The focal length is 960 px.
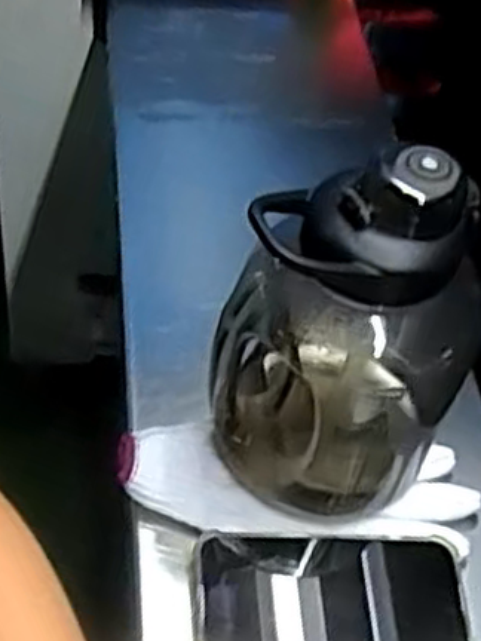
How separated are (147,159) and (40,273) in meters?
0.39

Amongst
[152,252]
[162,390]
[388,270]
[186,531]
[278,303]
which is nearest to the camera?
[388,270]

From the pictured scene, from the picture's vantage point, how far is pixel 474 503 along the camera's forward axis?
21.96 inches

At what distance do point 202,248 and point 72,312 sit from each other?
0.43 meters

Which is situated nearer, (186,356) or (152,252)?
(186,356)

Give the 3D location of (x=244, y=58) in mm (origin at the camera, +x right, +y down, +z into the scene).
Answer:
(1, -198, 757)

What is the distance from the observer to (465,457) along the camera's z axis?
579 mm

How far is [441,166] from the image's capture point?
16.65 inches

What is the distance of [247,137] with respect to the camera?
0.71m

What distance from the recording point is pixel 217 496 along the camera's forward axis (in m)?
0.54

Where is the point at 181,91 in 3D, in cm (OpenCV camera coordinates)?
(-4.5, -17.0, 73.1)

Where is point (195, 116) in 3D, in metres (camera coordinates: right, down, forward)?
(-0.035, -0.149, 0.720)

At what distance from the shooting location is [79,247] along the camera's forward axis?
99.6cm

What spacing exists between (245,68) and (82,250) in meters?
0.32

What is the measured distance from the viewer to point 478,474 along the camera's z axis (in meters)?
0.57

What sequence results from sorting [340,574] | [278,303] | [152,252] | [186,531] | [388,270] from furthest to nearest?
[340,574] > [152,252] > [186,531] > [278,303] > [388,270]

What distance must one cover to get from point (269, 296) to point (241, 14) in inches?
14.90

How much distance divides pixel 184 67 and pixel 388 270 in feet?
1.24

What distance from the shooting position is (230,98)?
0.73 meters

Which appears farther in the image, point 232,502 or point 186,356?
point 186,356

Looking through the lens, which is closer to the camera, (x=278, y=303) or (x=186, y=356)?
(x=278, y=303)

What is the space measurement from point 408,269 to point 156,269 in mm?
260

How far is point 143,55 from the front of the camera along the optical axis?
0.74 meters
